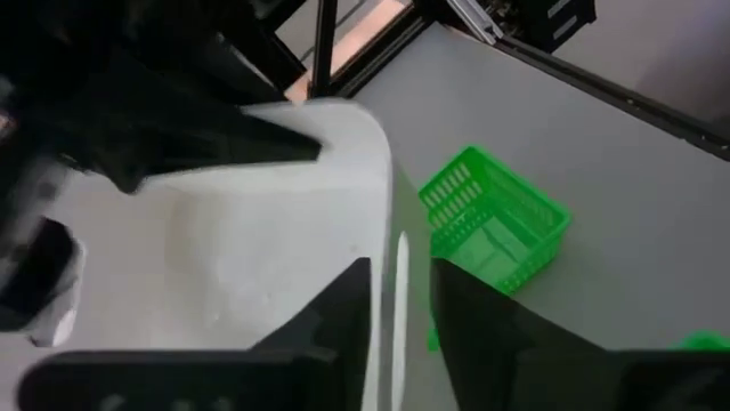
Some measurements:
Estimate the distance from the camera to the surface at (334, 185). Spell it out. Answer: Seventeen centimetres.
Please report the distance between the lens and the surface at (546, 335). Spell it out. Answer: Six centimetres.
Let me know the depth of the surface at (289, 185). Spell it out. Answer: Eighteen centimetres.
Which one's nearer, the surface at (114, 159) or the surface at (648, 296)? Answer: The surface at (114, 159).
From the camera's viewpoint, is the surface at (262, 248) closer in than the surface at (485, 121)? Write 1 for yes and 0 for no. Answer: 1
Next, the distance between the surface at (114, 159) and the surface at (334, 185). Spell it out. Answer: Nine centimetres.
